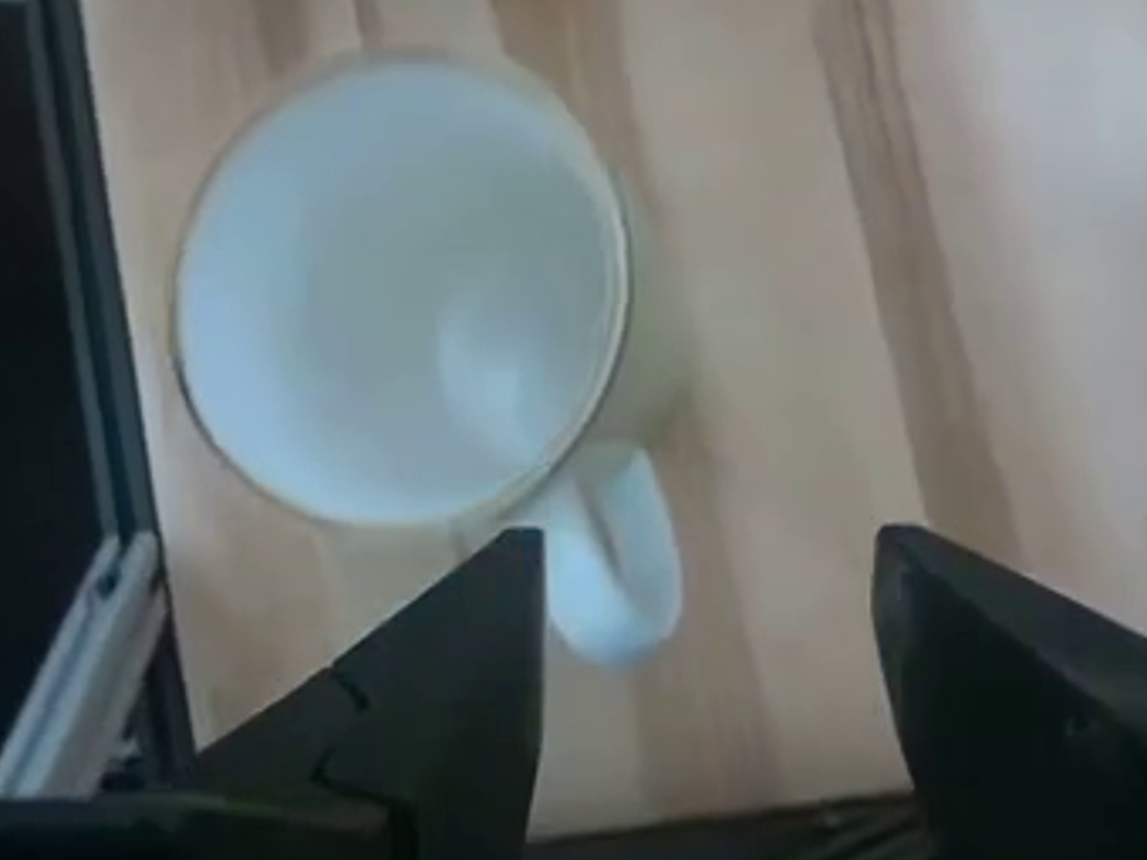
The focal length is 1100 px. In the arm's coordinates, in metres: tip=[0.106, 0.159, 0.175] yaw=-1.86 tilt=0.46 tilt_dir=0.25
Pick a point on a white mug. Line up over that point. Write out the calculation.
White mug: at (426, 315)
Where the gripper would land: (825, 469)
Error right in the image ≈ -0.115 m
Error up in the image ≈ 0.043 m
Image right, in the arm's axes = (cos(yaw), sin(yaw)) = (cos(-1.86), sin(-1.86)) = (-0.285, -0.958)
Image up, in the arm's axes = (-sin(yaw), cos(yaw)) = (0.958, -0.285)
Move = error right × image right + error up × image up = -0.115 × (-0.285, -0.958) + 0.043 × (0.958, -0.285) = (0.074, 0.098) m
Target = tip + move = (0.106, 0.159) + (0.074, 0.098) = (0.180, 0.257) m
Length of the move = √(0.074² + 0.098²) = 0.123 m
Lined up to begin with (within 0.02 m)? 0.123 ≥ 0.02, so no
